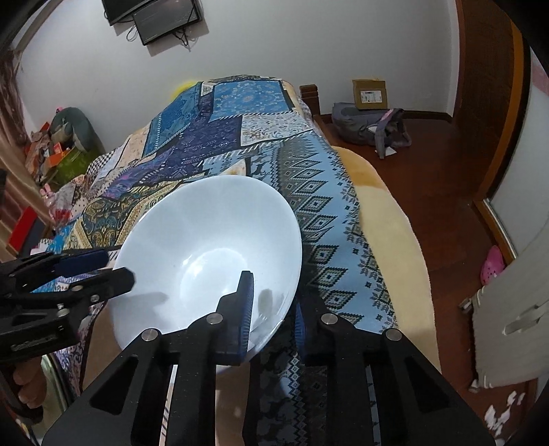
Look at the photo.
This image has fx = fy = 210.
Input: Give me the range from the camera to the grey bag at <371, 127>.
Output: 1021 mm
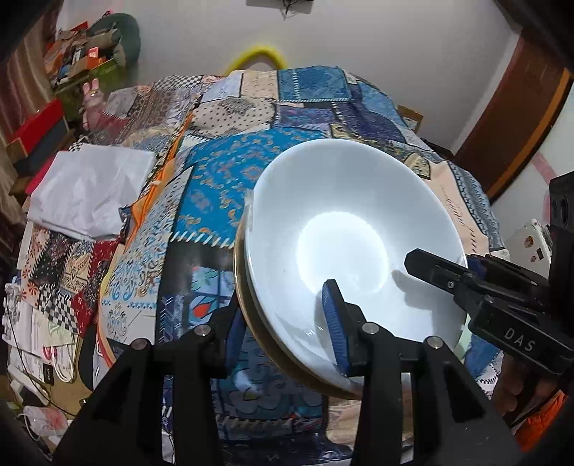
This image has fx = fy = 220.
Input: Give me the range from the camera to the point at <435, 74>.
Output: 1173 mm
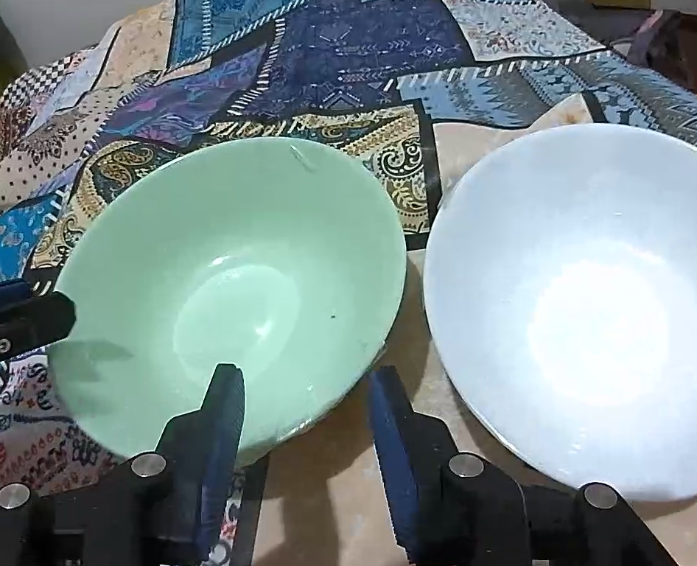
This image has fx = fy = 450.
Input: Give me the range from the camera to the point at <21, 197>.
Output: 479 mm
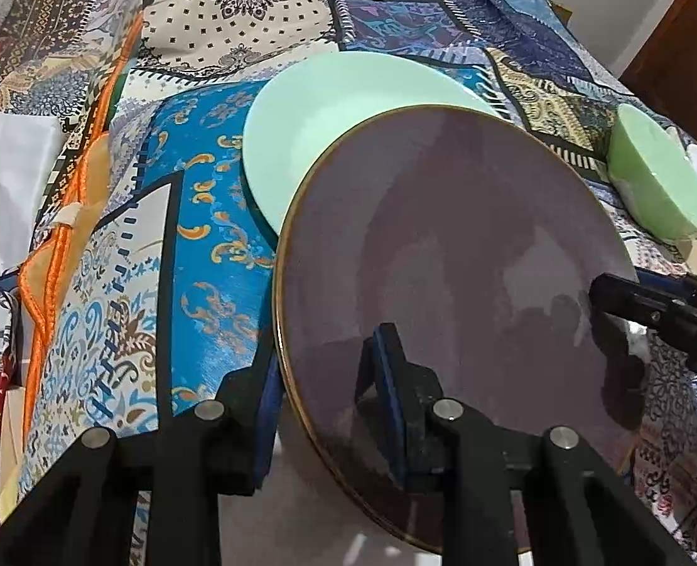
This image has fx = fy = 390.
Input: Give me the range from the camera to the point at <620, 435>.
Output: 138 mm
